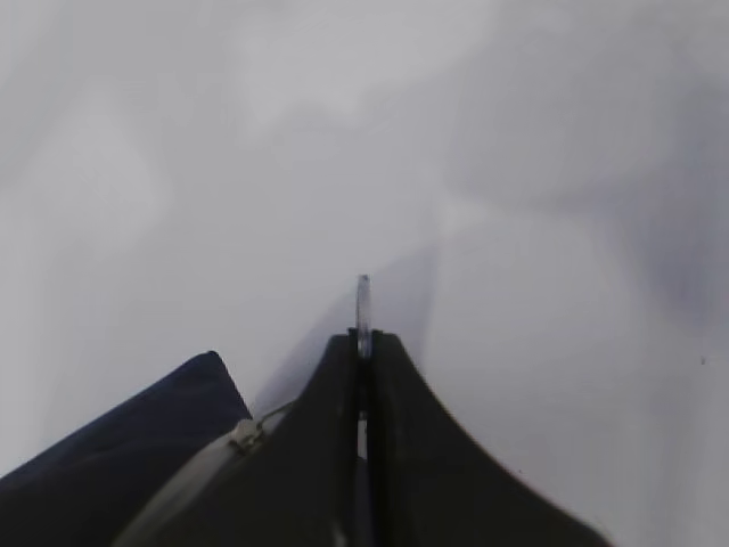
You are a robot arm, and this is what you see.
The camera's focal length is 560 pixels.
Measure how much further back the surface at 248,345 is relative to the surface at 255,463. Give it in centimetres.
Something like 24.7 centimetres.

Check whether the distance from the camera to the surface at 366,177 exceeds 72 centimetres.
nope

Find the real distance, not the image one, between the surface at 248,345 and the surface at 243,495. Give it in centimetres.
26.2 centimetres or so.

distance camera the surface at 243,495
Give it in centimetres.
6.5 centimetres or so.

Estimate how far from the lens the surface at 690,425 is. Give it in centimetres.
Depth: 23.0 centimetres.

